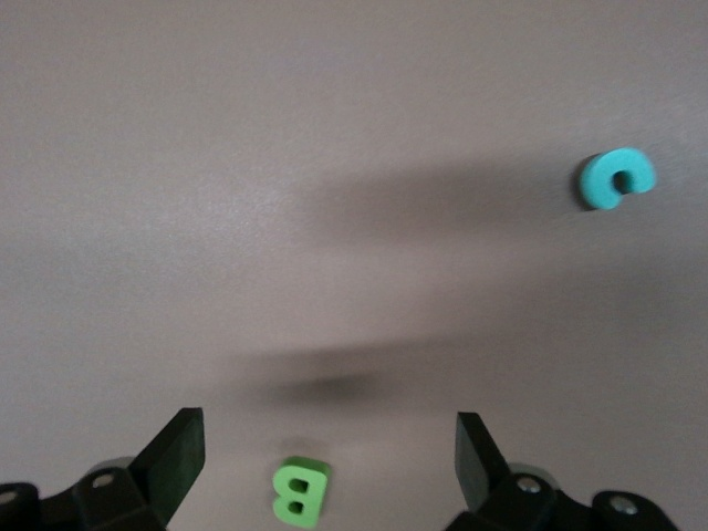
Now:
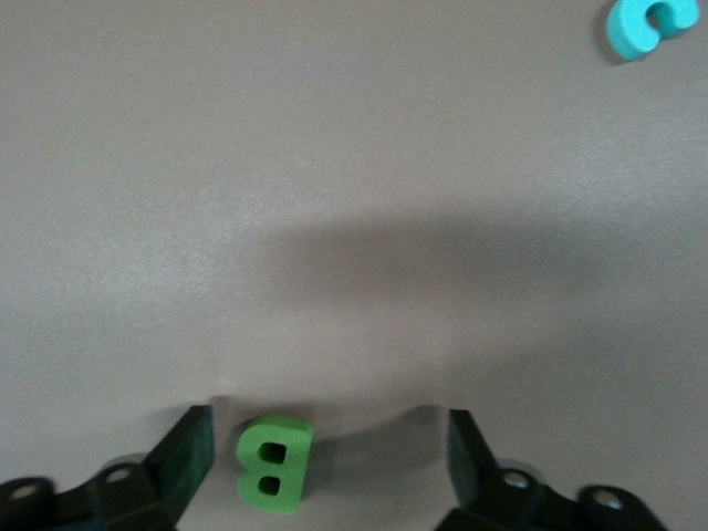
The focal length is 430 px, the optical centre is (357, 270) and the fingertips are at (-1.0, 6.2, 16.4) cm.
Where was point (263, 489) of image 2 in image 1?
[291, 510]
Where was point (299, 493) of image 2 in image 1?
[317, 513]
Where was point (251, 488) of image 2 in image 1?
[283, 508]
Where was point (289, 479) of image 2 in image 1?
[310, 504]
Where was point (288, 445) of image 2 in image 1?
[310, 481]
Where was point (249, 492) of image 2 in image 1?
[281, 511]
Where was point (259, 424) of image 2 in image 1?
[289, 465]
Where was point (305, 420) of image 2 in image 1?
[323, 462]
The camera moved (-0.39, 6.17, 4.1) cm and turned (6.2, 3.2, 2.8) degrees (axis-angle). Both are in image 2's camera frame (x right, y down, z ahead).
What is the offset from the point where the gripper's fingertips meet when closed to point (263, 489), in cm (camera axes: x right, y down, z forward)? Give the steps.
In image 1: (291, 510)
Lens distortion: small
Corrected for the turn = (291, 510) rotated by (-6.2, -3.2, -2.8) degrees = (275, 582)
Disparity in y = 582 - 489 = 93 px
Pixels from centre = 582 - 270 = 312 px
Depth = (focal length * move down - pixels from centre * move ahead) / disparity = (430 * 6.17 - 312 * 4.1) / 93 = (2653.1 - 1279.2) / 93 = 1373.9 / 93 = 14.8 cm
Right of the camera = (x - centre x) * depth / focal length = (263 - 357) * 14.8 / 430 = -3.2 cm
Down from the camera = (y - centre y) * depth / focal length = (489 - 270) * 14.8 / 430 = 7.5 cm
Offset = (right, down, depth) - fingertips = (-3.2, 7.5, 14.8) - (-1.0, 6.2, 16.4) = (-2.2, 1.3, -1.6) cm
Between the fingers? maybe
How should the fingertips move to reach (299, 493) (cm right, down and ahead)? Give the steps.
In image 1: (317, 513)
Lens distortion: small
Corrected for the turn = (317, 513) rotated by (-6.2, -3.2, -2.8) degrees = (303, 583)
Disparity in y = 583 - 493 = 90 px
Pixels from centre = 583 - 270 = 313 px
Depth = (focal length * move down - pixels from centre * move ahead) / disparity = (430 * 6.17 - 313 * 4.1) / 90 = (2653.1 - 1283.3) / 90 = 1369.8 / 90 = 15.2 cm
Right of the camera = (x - centre x) * depth / focal length = (299 - 357) * 15.2 / 430 = -2.1 cm
Down from the camera = (y - centre y) * depth / focal length = (493 - 270) * 15.2 / 430 = 7.9 cm
Offset = (right, down, depth) - fingertips = (-2.1, 7.9, 15.2) - (-1.0, 6.2, 16.4) = (-1.1, 1.7, -1.2) cm
Between the fingers? maybe
